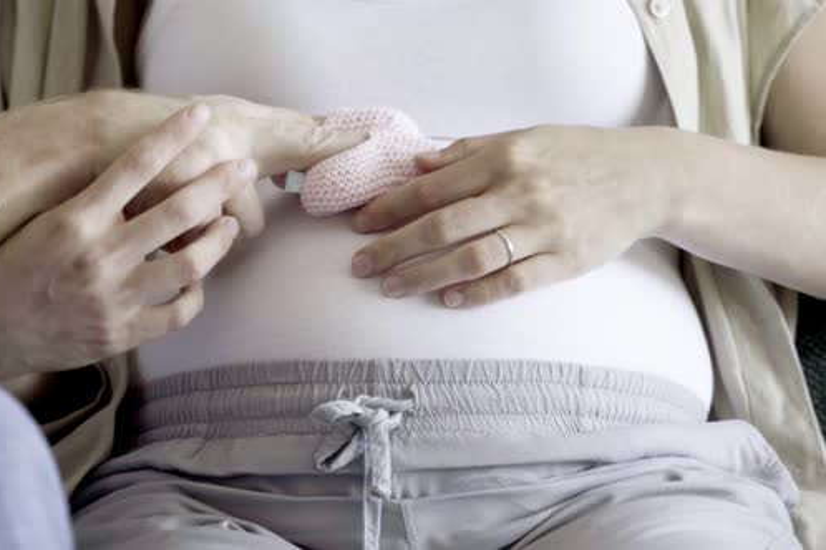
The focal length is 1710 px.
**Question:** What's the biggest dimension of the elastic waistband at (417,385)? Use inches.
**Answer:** Probably 12.6 in.

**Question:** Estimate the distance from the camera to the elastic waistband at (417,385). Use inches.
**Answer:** Roughly 37.7 in from the viewpoint.

